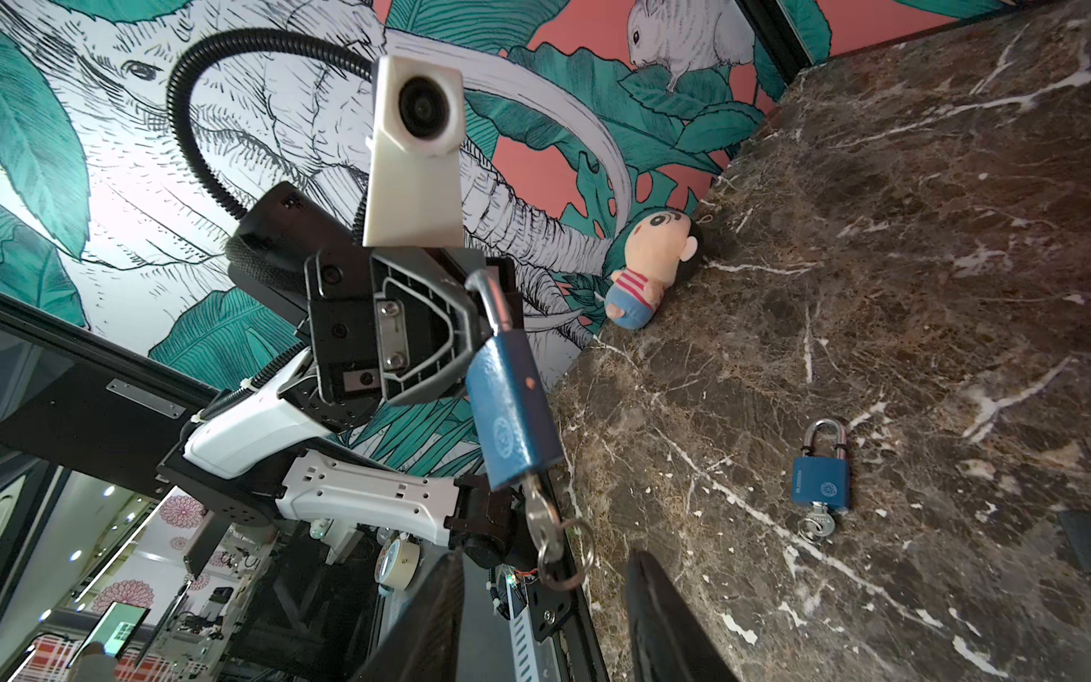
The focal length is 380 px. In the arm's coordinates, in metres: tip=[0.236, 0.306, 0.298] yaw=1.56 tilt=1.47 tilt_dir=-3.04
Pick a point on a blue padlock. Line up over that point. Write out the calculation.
Blue padlock: at (513, 414)
Where the gripper would land: below the picture
Error right in the picture ≈ 0.017 m
Error up in the picture ≈ 0.024 m
Picture right, in the arm's axes = (cos(yaw), sin(yaw)) = (cos(1.56), sin(1.56)) = (0.011, 1.000)
Picture up, in the arm's axes = (-sin(yaw), cos(yaw)) = (-1.000, 0.011)
Move = error right × picture right + error up × picture up = 0.017 × (0.011, 1.000) + 0.024 × (-1.000, 0.011) = (-0.024, 0.017) m
Goal = tip + move = (0.236, 0.306) + (-0.024, 0.017) = (0.212, 0.323) m
Distance to move = √((-0.024)² + 0.017²) = 0.029 m
Lined up already (within 0.02 m)? 0.029 ≥ 0.02, so no
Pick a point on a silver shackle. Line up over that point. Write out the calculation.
Silver shackle: at (493, 302)
Where the gripper would land: below the picture
Error right in the picture ≈ 0.022 m
Error up in the picture ≈ 0.052 m
Picture right, in the arm's axes = (cos(yaw), sin(yaw)) = (cos(1.56), sin(1.56)) = (0.011, 1.000)
Picture up, in the arm's axes = (-sin(yaw), cos(yaw)) = (-1.000, 0.011)
Move = error right × picture right + error up × picture up = 0.022 × (0.011, 1.000) + 0.052 × (-1.000, 0.011) = (-0.052, 0.023) m
Goal = tip + move = (0.236, 0.306) + (-0.052, 0.023) = (0.184, 0.329) m
Distance to move = √((-0.052)² + 0.023²) = 0.057 m
Lined up already (within 0.02 m)? 0.057 ≥ 0.02, so no
